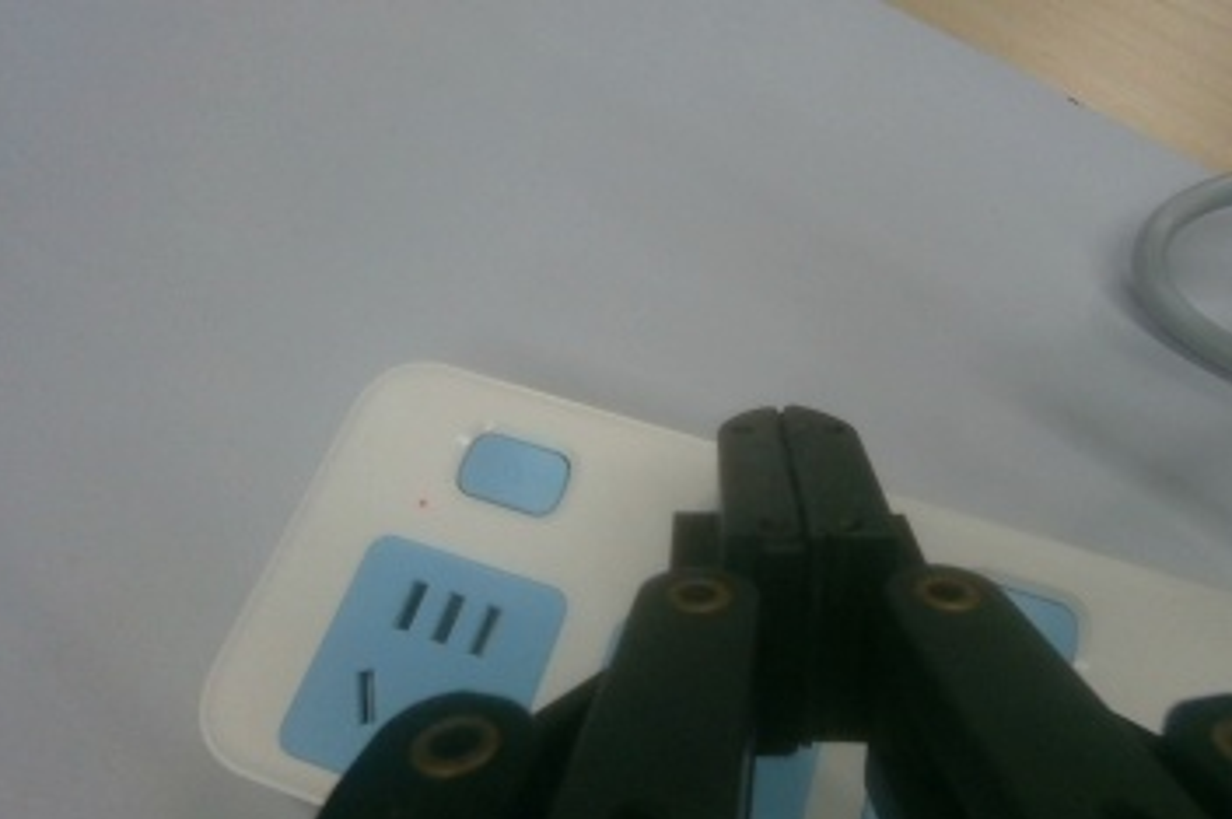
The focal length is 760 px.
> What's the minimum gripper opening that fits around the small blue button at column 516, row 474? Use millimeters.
11
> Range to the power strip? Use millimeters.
122
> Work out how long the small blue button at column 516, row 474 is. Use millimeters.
17
